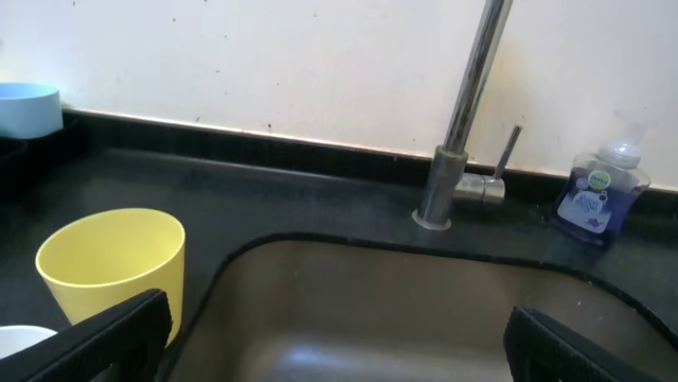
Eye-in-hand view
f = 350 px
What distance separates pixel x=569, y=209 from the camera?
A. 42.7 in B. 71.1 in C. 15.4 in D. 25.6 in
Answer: C. 15.4 in
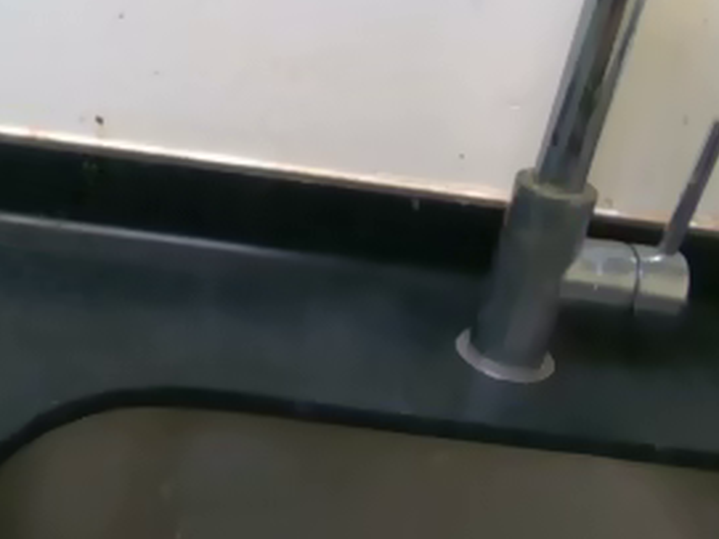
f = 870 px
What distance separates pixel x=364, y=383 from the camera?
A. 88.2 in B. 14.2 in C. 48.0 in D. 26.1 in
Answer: B. 14.2 in
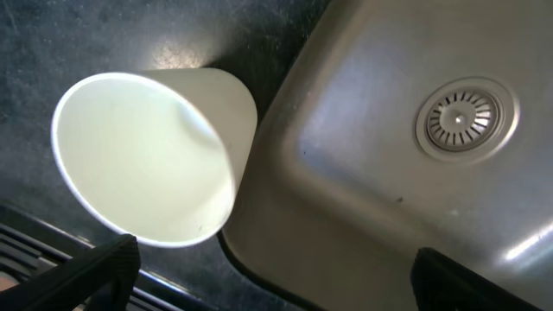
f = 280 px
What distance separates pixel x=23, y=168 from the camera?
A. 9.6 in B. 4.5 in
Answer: A. 9.6 in
